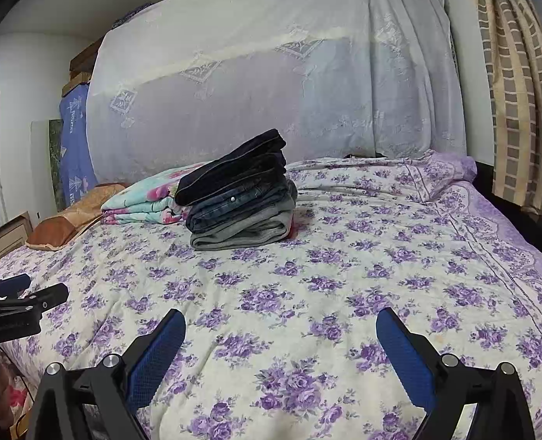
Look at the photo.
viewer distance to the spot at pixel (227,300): 33.6 cm.
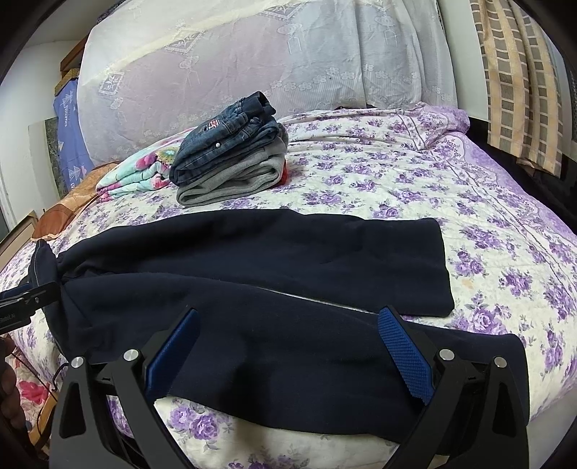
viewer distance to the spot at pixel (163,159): 51.7 cm.
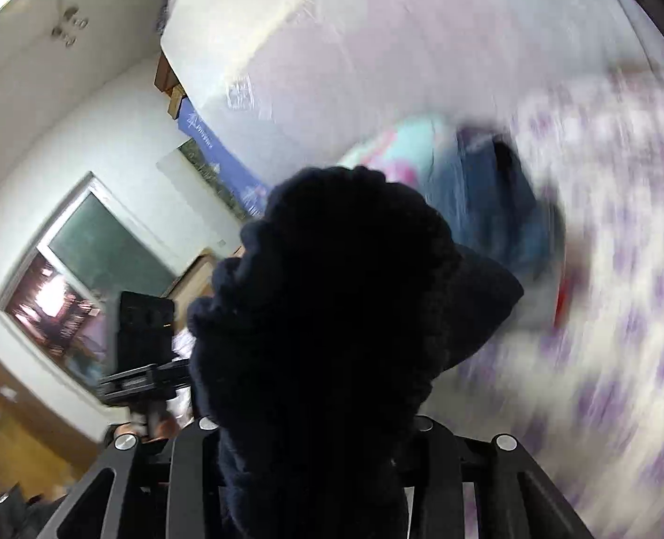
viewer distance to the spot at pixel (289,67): 72.9 cm.
